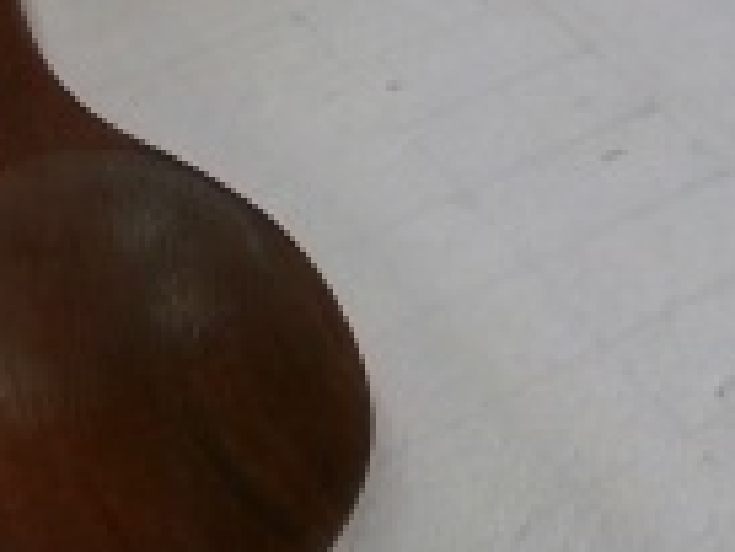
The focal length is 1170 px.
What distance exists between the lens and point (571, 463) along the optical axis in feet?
0.661

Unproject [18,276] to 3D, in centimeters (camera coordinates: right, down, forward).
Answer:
(-5.6, 0.0, 18.2)

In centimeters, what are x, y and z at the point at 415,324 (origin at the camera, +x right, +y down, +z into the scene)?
(0.7, 0.8, 21.4)

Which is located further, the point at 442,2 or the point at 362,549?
the point at 442,2

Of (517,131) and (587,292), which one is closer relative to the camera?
(587,292)

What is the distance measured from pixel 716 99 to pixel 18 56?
14.1 cm

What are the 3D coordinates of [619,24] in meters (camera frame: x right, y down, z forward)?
(0.052, -0.055, 0.269)

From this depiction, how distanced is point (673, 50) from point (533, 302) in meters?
0.077

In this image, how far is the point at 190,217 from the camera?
195 mm

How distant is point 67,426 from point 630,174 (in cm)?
12.5

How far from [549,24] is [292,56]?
5.7 centimetres

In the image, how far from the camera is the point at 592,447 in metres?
0.204

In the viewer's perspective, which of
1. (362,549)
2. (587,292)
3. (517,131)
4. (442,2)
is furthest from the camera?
(442,2)

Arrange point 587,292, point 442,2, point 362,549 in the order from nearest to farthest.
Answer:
point 362,549 < point 587,292 < point 442,2

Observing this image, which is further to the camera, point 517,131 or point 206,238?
point 517,131

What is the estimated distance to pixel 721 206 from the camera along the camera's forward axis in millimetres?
240

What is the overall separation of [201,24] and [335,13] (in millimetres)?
30

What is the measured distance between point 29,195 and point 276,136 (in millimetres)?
61

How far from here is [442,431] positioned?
7.93 inches

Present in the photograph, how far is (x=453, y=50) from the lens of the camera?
10.15 inches

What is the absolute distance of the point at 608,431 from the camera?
0.206m

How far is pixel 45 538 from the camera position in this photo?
0.166 meters

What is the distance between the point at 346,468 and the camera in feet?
0.605
